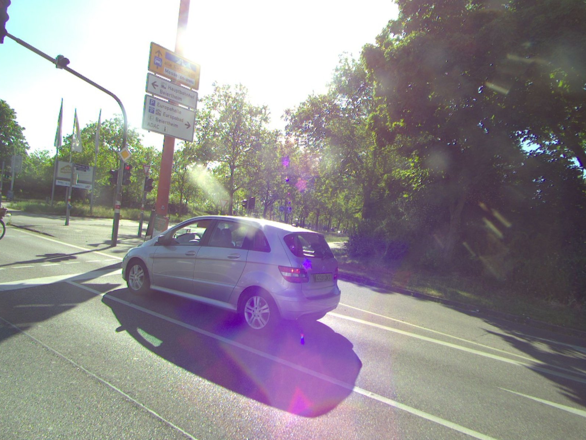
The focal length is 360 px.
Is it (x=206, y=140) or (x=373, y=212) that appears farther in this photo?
(x=206, y=140)

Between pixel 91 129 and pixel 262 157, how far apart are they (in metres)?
20.0

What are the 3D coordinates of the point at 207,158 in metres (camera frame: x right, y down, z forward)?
(-8.95, -6.16, 37.98)

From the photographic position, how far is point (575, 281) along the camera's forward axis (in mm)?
10834

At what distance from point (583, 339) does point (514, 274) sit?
4.04 meters

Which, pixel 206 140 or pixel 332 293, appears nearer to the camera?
pixel 332 293

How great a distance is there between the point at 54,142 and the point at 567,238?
38071mm

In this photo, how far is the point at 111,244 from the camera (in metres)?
14.4

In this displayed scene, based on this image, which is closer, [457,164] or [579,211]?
[457,164]

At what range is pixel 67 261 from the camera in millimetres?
9098

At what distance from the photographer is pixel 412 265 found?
14.8 m

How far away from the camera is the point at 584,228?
13747mm

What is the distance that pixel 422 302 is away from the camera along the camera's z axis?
10.4 metres

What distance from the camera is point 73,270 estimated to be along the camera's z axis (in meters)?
8.00

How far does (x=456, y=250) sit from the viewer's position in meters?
13.9

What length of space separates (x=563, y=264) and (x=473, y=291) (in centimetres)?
270

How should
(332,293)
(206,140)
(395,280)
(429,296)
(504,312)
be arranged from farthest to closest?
(206,140)
(395,280)
(429,296)
(504,312)
(332,293)

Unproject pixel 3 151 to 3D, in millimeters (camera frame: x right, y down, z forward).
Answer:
(-41749, -9404, 52040)

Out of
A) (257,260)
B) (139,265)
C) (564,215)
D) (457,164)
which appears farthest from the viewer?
(564,215)

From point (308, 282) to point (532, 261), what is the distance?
33.8 feet

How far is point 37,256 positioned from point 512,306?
13.0 m

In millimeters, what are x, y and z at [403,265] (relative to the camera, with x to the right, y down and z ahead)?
(4587, 1830, 15049)

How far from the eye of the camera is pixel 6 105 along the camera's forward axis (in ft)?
188
